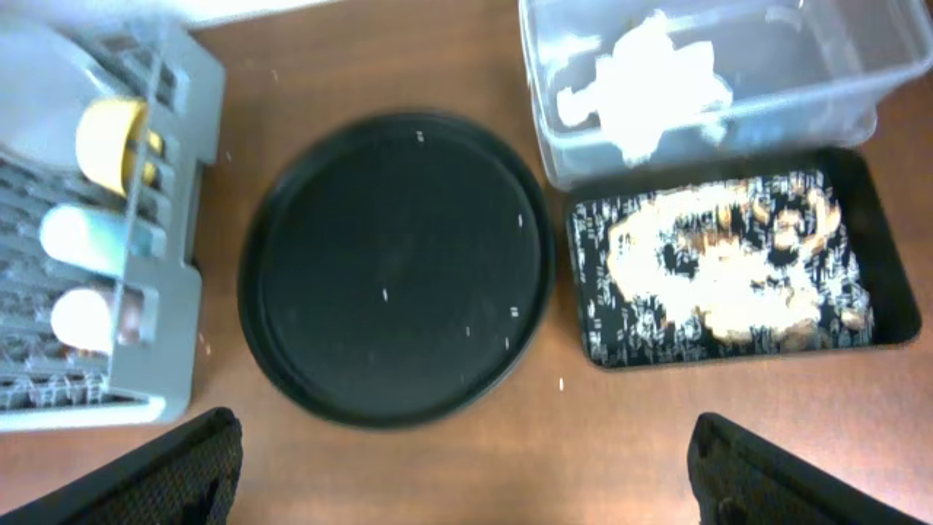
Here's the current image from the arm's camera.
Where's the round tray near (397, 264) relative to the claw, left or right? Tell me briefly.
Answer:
Left, no doubt.
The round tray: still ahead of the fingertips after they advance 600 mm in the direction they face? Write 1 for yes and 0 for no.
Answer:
0
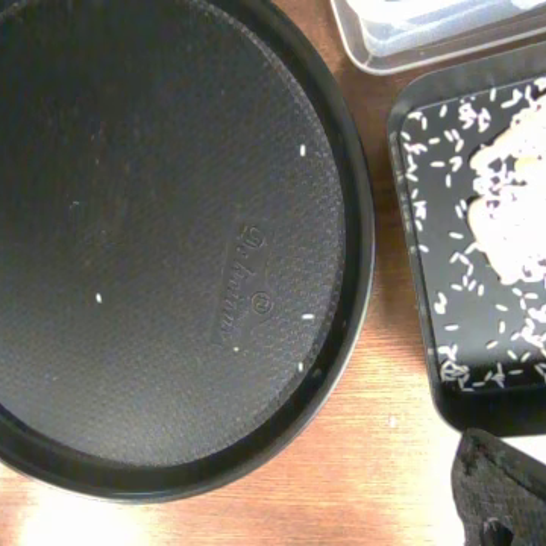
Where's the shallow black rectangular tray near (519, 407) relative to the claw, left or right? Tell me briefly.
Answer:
Right, no doubt.
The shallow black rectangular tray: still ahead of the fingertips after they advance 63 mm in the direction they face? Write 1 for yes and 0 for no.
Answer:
1
